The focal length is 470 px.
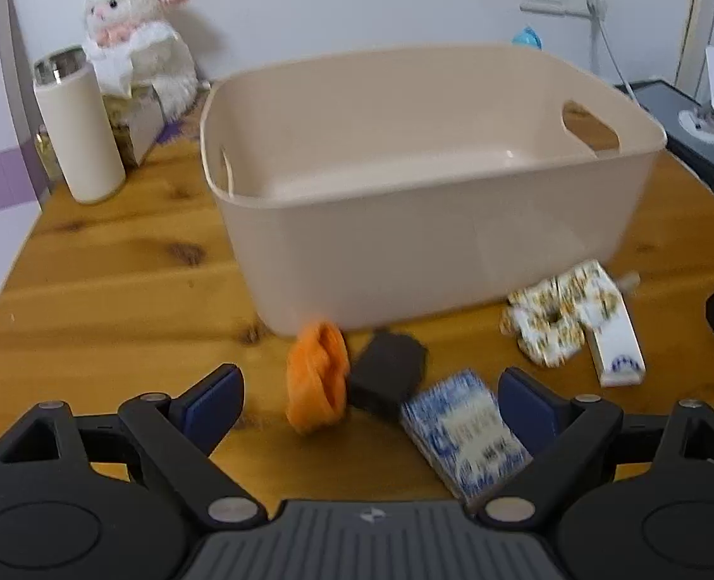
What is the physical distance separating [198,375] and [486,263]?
0.19 meters

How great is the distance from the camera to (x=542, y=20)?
62.5cm

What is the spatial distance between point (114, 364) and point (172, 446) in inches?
9.69

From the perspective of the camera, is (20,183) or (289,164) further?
(20,183)

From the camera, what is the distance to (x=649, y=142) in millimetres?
264

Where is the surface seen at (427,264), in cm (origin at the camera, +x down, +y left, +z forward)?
(-1.4, -3.8, 25.3)

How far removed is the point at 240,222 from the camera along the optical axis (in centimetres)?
21.6

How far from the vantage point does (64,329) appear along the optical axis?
30.7cm

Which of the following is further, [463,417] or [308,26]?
[308,26]

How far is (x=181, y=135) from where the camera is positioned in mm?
509

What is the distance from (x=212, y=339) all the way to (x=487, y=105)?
0.31m

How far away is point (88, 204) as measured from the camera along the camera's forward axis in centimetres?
42.1

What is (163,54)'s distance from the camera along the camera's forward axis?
1.592 ft

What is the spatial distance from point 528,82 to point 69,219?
0.46 metres

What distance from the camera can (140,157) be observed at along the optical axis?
0.47m

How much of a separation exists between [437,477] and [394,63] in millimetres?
313

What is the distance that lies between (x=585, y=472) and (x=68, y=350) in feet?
1.09

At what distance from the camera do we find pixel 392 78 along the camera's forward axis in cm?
36.7

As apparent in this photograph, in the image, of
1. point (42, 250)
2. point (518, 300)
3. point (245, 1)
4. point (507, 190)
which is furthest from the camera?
point (245, 1)

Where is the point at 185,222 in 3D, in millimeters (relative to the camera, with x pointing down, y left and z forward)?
(-57, 149, 389)

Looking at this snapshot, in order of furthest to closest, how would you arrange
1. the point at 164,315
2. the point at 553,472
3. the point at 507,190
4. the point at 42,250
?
the point at 42,250 > the point at 164,315 > the point at 507,190 > the point at 553,472

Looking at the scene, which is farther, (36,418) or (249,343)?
(249,343)

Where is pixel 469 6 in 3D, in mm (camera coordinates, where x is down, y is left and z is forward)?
(-424, -167, 602)
